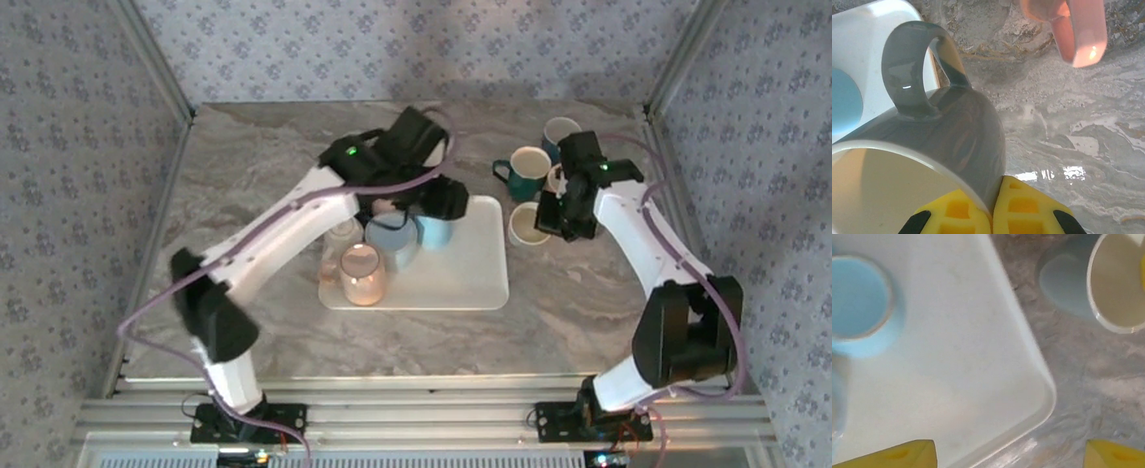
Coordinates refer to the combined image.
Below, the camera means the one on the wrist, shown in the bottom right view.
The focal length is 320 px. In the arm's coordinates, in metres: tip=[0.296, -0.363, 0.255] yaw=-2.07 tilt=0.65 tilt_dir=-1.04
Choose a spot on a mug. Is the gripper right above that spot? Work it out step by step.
Mug: at (1098, 278)
Where the gripper would land: (924, 396)
Offset right in the picture ≈ 0.132 m
Offset up in the picture ≈ 0.104 m
Picture right, in the arm's axes = (cos(yaw), sin(yaw)) = (cos(-2.07), sin(-2.07)) = (-0.479, -0.878)
Picture up, in the arm's axes = (-sin(yaw), cos(yaw)) = (0.878, -0.479)
Move = offset right × picture right + offset up × picture up = 0.132 × (-0.479, -0.878) + 0.104 × (0.878, -0.479) = (0.028, -0.166) m
Target = tip + move = (0.296, -0.363) + (0.028, -0.166) = (0.324, -0.529) m
Distance to move = √(0.028² + (-0.166)²) = 0.168 m
Lined up (within 0.02 m)? 0.168 ≥ 0.02, so no
